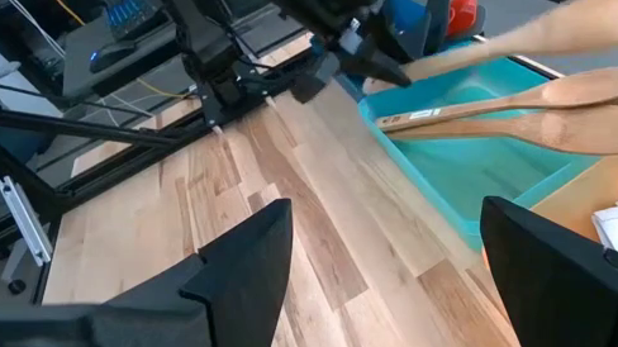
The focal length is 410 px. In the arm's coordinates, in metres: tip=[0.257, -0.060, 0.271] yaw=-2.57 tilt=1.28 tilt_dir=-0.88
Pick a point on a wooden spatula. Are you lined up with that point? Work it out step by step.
Wooden spatula: pixel (593, 129)
Spot straight below the gripper: below the image
Gap right in the image ≈ 0.140 m
Gap up in the image ≈ 0.221 m
Image right, in the arm's axes = (cos(yaw), sin(yaw)) = (cos(-2.57), sin(-2.57)) = (-0.841, -0.541)
Image up, in the arm's axes = (-sin(yaw), cos(yaw)) = (0.541, -0.841)
Move = gap right × image right + gap up × image up = 0.140 × (-0.841, -0.541) + 0.221 × (0.541, -0.841) = (0.002, -0.262) m
Goal = tip + move = (0.257, -0.060) + (0.002, -0.262) = (0.259, -0.322) m
Length of the move = √(0.002² + (-0.262)²) = 0.262 m
Lined up (within 0.02 m)? 0.262 ≥ 0.02, so no
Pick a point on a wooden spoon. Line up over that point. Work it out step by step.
Wooden spoon: pixel (593, 86)
Spot straight below the gripper: below the image
Gap right in the image ≈ 0.156 m
Gap up in the image ≈ 0.259 m
Image right, in the arm's axes = (cos(yaw), sin(yaw)) = (cos(-2.57), sin(-2.57)) = (-0.841, -0.541)
Image up, in the arm's axes = (-sin(yaw), cos(yaw)) = (0.541, -0.841)
Move = gap right × image right + gap up × image up = 0.156 × (-0.841, -0.541) + 0.259 × (0.541, -0.841) = (0.009, -0.302) m
Goal = tip + move = (0.257, -0.060) + (0.009, -0.302) = (0.266, -0.362) m
Length of the move = √(0.009² + (-0.302)²) = 0.302 m
Lined up already (within 0.02 m)? 0.302 ≥ 0.02, so no
